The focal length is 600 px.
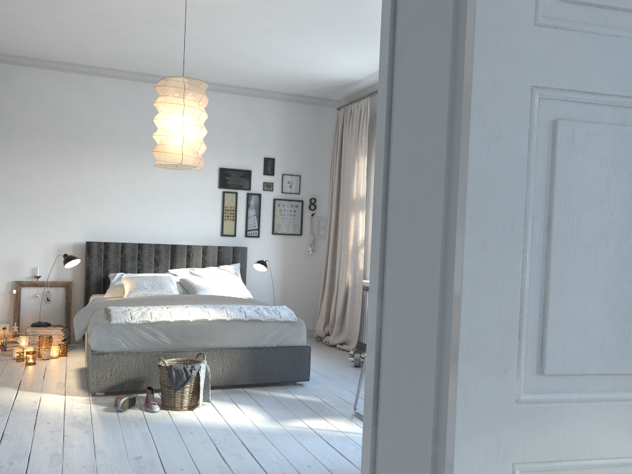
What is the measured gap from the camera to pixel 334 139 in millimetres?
6848

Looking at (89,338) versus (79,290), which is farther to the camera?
(79,290)

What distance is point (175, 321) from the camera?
4367mm

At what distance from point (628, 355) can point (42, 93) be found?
6076 millimetres

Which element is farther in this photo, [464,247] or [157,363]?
[157,363]

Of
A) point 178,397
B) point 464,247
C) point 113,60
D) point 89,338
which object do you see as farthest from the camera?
point 113,60

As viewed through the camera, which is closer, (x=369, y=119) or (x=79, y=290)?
(x=79, y=290)

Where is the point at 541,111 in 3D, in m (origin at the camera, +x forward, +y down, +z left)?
(1.14, -0.24, -0.43)

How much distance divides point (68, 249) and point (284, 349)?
279cm

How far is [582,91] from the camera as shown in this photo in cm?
116

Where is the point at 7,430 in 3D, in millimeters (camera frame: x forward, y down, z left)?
(3391, 1112, 1775)

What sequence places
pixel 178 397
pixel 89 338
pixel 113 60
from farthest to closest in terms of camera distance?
pixel 113 60 → pixel 89 338 → pixel 178 397

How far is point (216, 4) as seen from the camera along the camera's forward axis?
14.1 feet

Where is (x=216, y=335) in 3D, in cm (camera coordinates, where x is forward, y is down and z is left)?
(441, 73, 74)

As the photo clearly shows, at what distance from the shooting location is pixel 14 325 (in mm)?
5835

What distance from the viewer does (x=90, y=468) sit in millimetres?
2910

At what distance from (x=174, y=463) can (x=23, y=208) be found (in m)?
3.90

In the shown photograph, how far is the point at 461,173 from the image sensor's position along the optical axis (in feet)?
3.69

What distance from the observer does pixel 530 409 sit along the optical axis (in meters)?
1.14

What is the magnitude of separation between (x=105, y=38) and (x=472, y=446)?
5.03 m

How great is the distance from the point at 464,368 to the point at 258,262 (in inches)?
203

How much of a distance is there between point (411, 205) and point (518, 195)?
238 mm

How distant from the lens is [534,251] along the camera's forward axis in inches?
45.1
